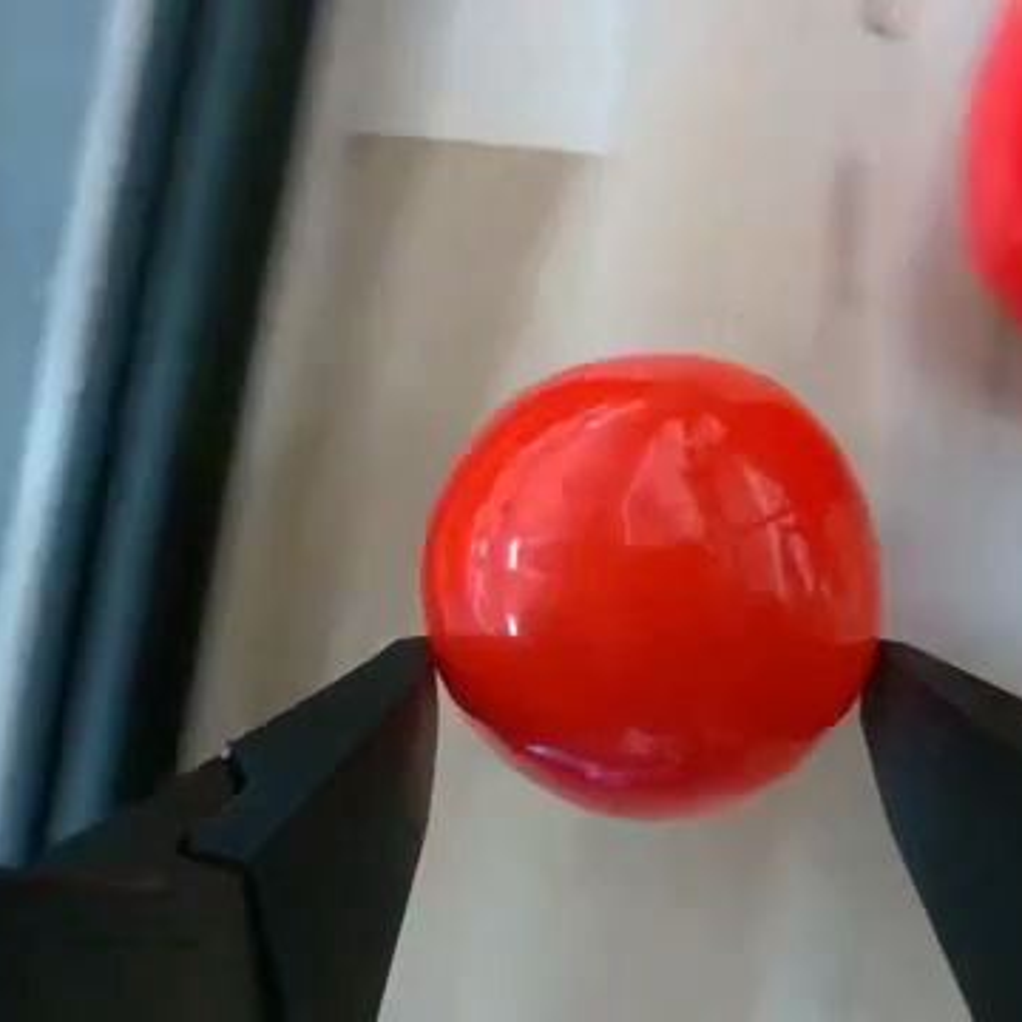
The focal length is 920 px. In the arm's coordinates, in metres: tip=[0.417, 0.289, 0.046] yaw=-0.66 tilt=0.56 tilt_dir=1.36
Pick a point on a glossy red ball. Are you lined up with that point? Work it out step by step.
Glossy red ball: at (645, 569)
Spot straight below the gripper: (654, 681)
Offset right in the image ≈ 0.002 m
Offset up in the image ≈ 0.012 m
Image right, in the arm's axes = (cos(yaw), sin(yaw)) = (cos(-0.66), sin(-0.66)) = (0.790, -0.613)
Image up, in the arm's axes = (-sin(yaw), cos(yaw)) = (0.613, 0.790)
Move = offset right × image right + offset up × image up = 0.002 × (0.790, -0.613) + 0.012 × (0.613, 0.790) = (0.009, 0.008) m
New position = tip + move = (0.417, 0.289) + (0.009, 0.008) = (0.426, 0.297) m
Length of the move = √(0.009² + 0.008²) = 0.012 m
Lined up (within 0.02 m)? 0.012 < 0.02, so yes
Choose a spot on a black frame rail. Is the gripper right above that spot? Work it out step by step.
Black frame rail: at (180, 339)
Spot straight below the gripper: (654, 681)
Offset right in the image ≈ -0.077 m
Offset up in the image ≈ 0.053 m
Image right, in the arm's axes = (cos(yaw), sin(yaw)) = (cos(-0.66), sin(-0.66)) = (0.790, -0.613)
Image up, in the arm's axes = (-sin(yaw), cos(yaw)) = (0.613, 0.790)
Move = offset right × image right + offset up × image up = -0.077 × (0.790, -0.613) + 0.053 × (0.613, 0.790) = (-0.028, 0.089) m
New position = tip + move = (0.417, 0.289) + (-0.028, 0.089) = (0.389, 0.378) m
Length of the move = √((-0.028)² + 0.089²) = 0.093 m
Lined up (within 0.02 m)? 0.093 ≥ 0.02, so no
